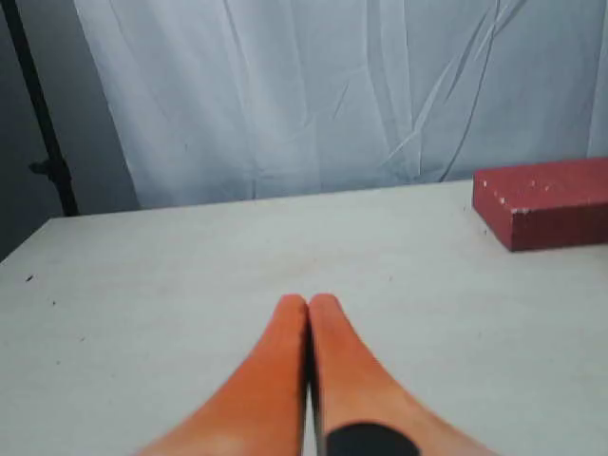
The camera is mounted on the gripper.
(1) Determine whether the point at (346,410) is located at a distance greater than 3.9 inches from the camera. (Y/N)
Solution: N
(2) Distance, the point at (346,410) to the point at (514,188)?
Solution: About 20.8 inches apart.
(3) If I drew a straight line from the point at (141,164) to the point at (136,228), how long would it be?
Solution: approx 3.9 inches
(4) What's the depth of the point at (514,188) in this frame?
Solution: Looks like 21.2 inches.
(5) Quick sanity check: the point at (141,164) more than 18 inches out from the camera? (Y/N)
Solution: Y
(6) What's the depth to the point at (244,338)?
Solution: I'd say 16.8 inches.
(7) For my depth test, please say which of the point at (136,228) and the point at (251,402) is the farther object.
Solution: The point at (136,228) is more distant.
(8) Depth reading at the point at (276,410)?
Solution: It's about 2.7 inches away.
